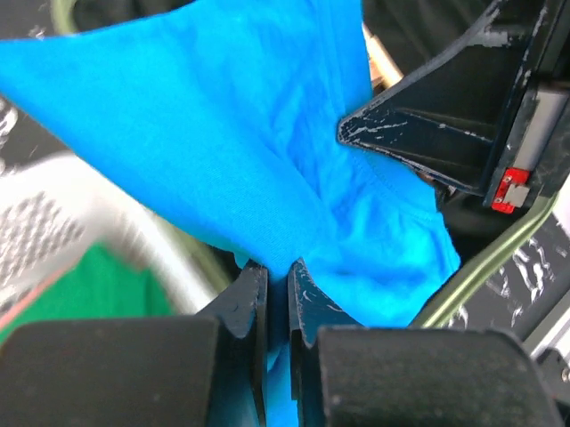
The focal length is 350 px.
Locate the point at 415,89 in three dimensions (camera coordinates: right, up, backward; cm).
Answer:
(5.6, 5.6, -15.1)

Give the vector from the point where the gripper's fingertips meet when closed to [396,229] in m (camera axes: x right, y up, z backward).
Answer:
(0.058, 0.013, -0.027)

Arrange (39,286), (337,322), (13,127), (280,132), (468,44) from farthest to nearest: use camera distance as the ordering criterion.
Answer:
(13,127) → (39,286) → (280,132) → (468,44) → (337,322)

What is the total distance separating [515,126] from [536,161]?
0.047 feet

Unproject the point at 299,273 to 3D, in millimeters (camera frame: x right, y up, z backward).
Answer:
(4, -19, -114)

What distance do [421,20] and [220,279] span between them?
39.3 cm

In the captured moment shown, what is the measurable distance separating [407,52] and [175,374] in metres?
0.490

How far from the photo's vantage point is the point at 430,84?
0.478ft

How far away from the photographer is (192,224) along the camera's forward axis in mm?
127

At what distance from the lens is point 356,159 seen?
0.176 metres

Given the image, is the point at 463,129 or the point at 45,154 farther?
the point at 45,154

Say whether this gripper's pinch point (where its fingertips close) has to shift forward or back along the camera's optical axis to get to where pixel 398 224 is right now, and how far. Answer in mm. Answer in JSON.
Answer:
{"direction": "forward", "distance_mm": 27}

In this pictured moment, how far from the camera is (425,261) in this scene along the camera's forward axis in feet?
0.601

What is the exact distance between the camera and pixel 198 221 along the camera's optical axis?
0.418ft

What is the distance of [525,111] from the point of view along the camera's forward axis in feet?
0.377

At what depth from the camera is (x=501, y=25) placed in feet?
0.388

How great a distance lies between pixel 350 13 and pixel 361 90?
0.036m

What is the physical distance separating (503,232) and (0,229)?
0.434 meters

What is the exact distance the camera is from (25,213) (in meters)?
0.251

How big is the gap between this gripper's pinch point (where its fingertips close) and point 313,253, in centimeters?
1.5

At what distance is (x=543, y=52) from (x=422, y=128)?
54 mm

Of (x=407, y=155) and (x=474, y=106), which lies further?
(x=407, y=155)

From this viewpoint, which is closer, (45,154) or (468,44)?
(468,44)

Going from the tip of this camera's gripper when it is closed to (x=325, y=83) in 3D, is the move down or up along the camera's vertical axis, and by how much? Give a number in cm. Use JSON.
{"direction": "up", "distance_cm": 8.6}

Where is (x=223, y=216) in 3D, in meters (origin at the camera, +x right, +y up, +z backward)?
(-0.024, 0.000, -0.130)

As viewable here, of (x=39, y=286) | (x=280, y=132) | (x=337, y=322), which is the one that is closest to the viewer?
(x=337, y=322)

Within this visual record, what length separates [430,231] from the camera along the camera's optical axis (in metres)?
0.184
